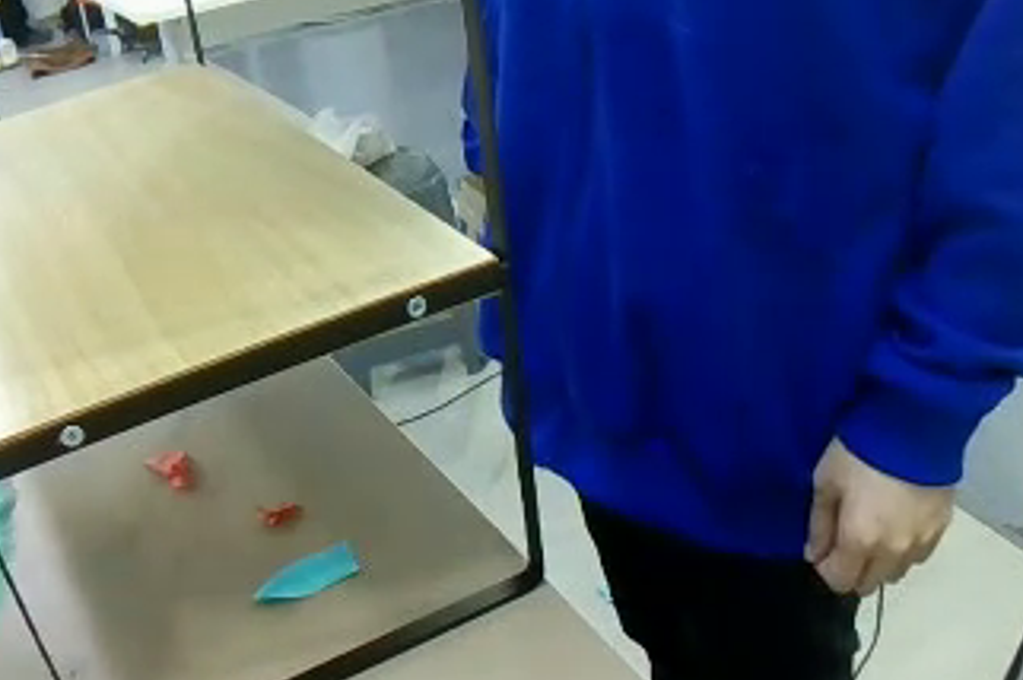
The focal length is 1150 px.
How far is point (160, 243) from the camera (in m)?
0.464
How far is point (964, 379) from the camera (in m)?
0.537
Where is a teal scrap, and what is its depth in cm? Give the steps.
Location: (309, 573)
Edge pixels: (257, 602), (353, 553)
Span in pixels = sqrt((353 - 257)**2 + (602 - 553)**2) = 108 px
Actual span ~ 5.1 cm
Distance = focal length * actual span / span in pixels = 1150 * 5.1 / 108 = 54.3 cm
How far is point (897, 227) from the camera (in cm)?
54.5
